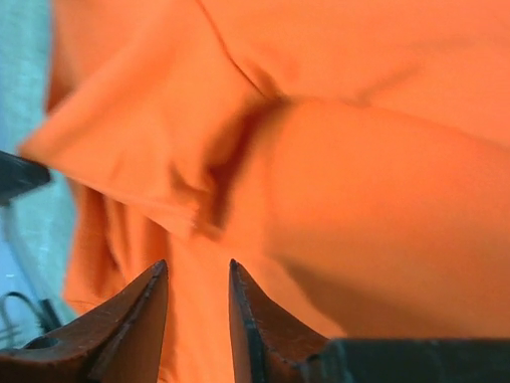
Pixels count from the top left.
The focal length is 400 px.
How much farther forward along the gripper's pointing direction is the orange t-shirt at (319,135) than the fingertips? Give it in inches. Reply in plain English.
Only counting the approach direction, the orange t-shirt at (319,135) is forward of the fingertip plane by 0.9 in.
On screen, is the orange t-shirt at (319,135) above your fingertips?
Yes.
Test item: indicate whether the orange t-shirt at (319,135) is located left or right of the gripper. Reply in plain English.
To reach the orange t-shirt at (319,135), the hand has to go right.
